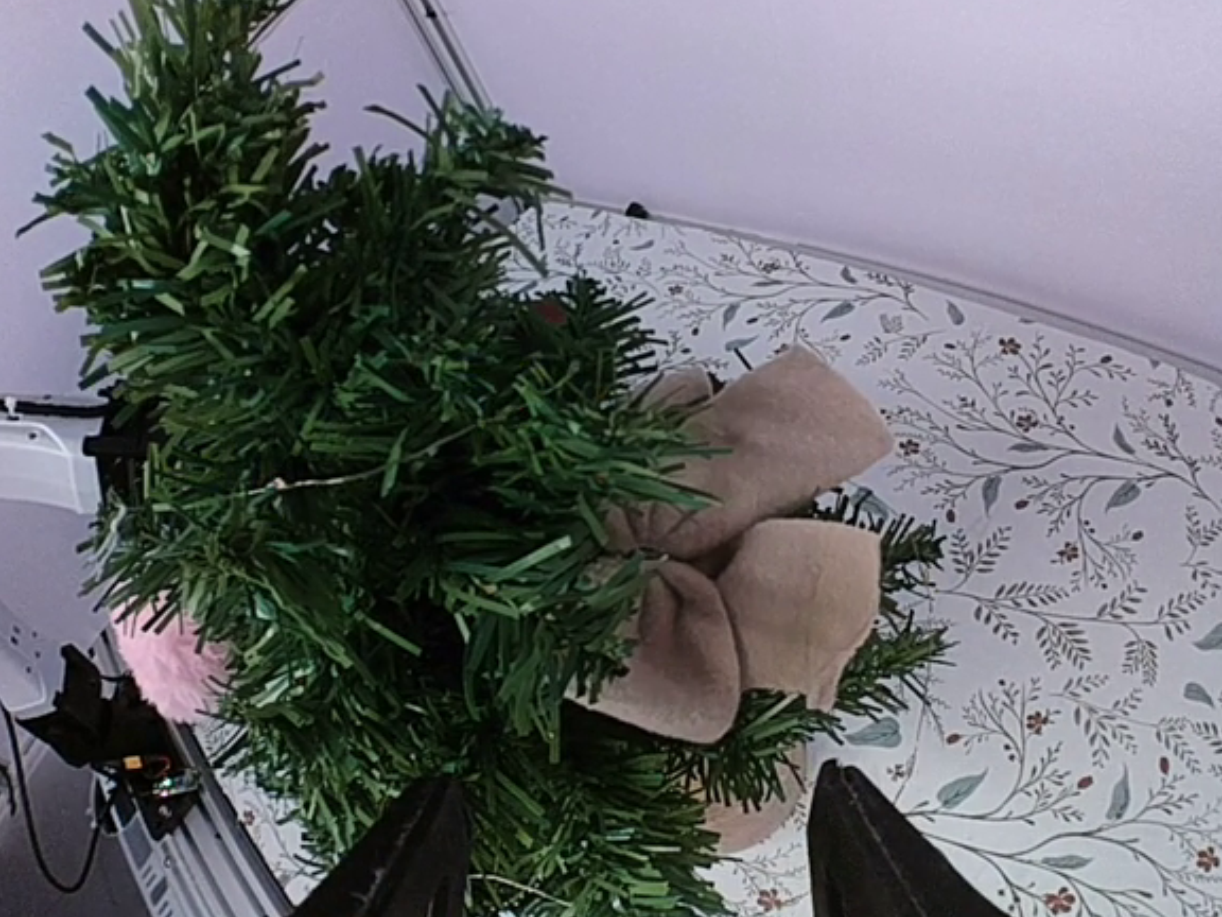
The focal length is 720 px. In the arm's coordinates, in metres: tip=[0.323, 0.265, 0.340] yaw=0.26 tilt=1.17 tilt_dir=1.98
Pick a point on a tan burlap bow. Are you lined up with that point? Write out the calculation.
Tan burlap bow: at (760, 601)
Where the gripper would land if lowered vertically: (834, 900)
Error right in the image ~ 0.015 m, ignoring height (the point only appears left of the landing spot because of the viewpoint)
Error up in the image ~ 0.052 m
Image right, in the arm's axes = (cos(yaw), sin(yaw)) = (cos(0.26), sin(0.26)) = (0.966, 0.257)
Image up, in the arm's axes = (-sin(yaw), cos(yaw)) = (-0.257, 0.966)
Move = error right * image right + error up * image up = 0.015 * (0.966, 0.257) + 0.052 * (-0.257, 0.966) = (0.001, 0.054) m
Goal = tip + move = (0.323, 0.265) + (0.001, 0.054) = (0.324, 0.319) m
Length of the move = sqrt(0.001**2 + 0.054**2) = 0.054 m
Lined up (within 0.02 m)? 0.054 >= 0.02, so no
